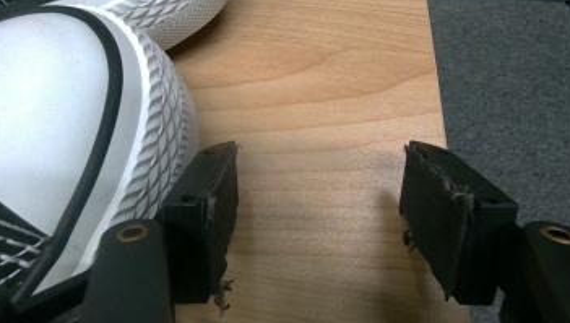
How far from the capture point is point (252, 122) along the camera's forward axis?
0.126 meters

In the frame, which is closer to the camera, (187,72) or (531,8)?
(187,72)

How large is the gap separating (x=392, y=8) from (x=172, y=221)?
0.137 meters

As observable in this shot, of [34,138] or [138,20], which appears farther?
[138,20]

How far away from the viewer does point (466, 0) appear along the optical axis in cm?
109.4

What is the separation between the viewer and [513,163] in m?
0.814

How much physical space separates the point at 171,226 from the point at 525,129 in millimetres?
1006

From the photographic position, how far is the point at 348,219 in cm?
10.8

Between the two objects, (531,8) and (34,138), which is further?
(531,8)

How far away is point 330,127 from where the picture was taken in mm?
124

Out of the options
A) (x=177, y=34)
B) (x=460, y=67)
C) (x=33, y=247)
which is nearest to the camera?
(x=33, y=247)

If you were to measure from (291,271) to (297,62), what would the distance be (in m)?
0.080

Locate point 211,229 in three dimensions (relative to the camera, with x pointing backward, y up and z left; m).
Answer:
(-0.066, -0.013, 0.014)

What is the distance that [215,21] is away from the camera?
0.152m

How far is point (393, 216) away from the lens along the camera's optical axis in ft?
0.354

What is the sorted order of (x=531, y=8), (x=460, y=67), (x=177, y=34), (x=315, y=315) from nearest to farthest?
(x=315, y=315)
(x=177, y=34)
(x=460, y=67)
(x=531, y=8)

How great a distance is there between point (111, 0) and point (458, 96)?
95.9cm

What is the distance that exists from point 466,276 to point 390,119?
68 millimetres

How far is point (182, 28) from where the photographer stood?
12.5cm

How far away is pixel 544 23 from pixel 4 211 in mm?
1346

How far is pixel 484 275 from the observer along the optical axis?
2.71 inches

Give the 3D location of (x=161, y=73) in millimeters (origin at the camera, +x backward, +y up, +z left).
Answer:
(-89, 22, 31)

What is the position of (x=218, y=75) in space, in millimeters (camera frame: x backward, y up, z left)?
(-137, 34, 26)
